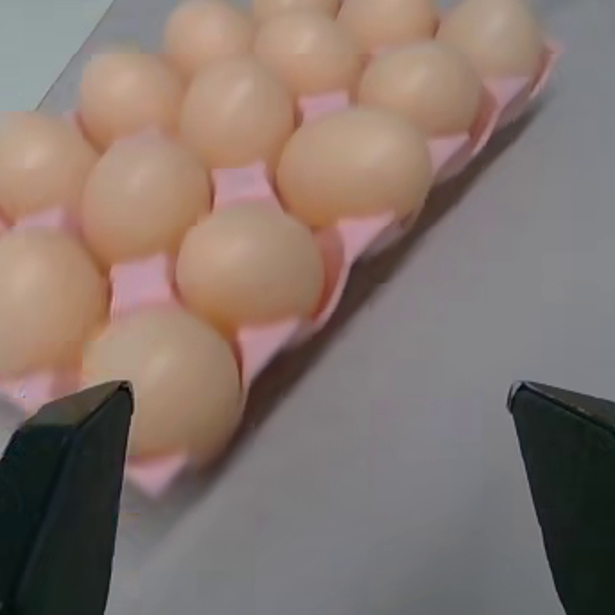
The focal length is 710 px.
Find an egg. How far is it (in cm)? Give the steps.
Position in the image: (180, 381)
Endpoints: (127, 313), (208, 460)
Size in the image = sqrt((208 - 127)^2 + (460 - 313)^2) = 168 px
Physical size ≈ 4.1 cm
Depth = focal length * physical size / size in the image = 710 * 4.1 / 168 = 17.3 cm
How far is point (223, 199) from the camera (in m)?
0.209
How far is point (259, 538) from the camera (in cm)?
17.5
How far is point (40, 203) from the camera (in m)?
0.224
